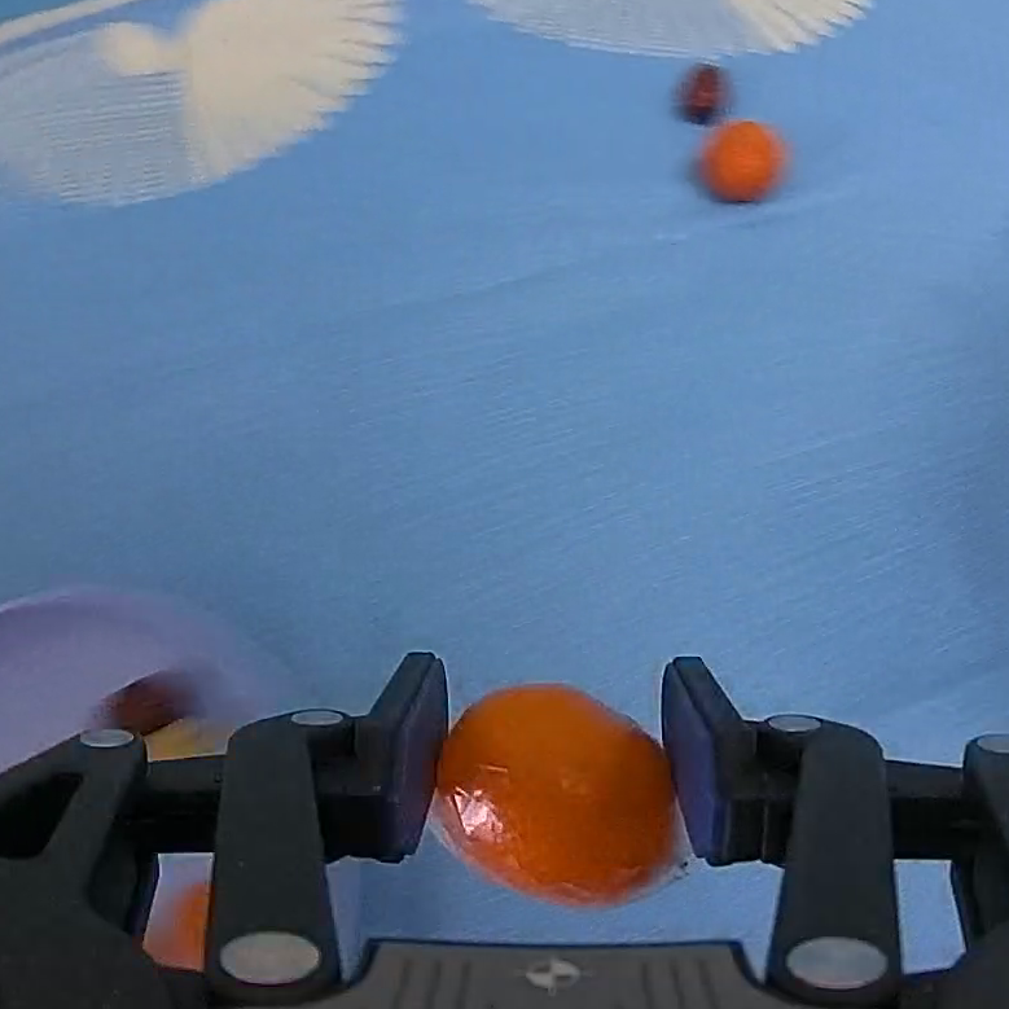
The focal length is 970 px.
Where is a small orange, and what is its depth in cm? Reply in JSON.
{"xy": [742, 161], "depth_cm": 39.5}
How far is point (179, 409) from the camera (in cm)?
36.6
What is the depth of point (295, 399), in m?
0.366
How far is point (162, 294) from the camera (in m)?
0.398
